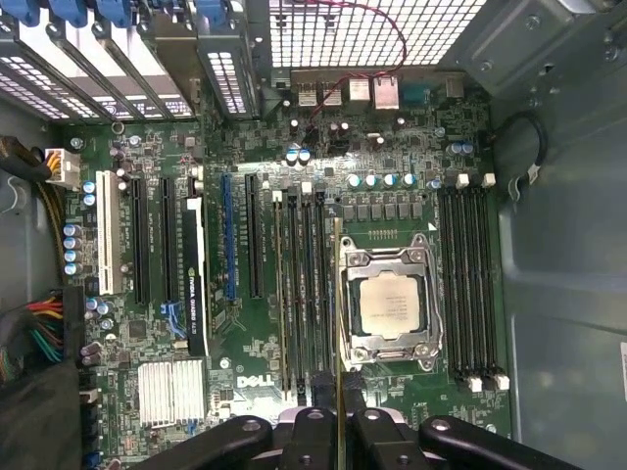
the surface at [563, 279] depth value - 0.234 meters
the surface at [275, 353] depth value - 0.284 meters
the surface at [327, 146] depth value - 0.291 meters
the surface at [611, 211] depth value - 0.197 meters
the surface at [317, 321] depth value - 0.284 meters
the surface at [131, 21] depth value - 0.176 meters
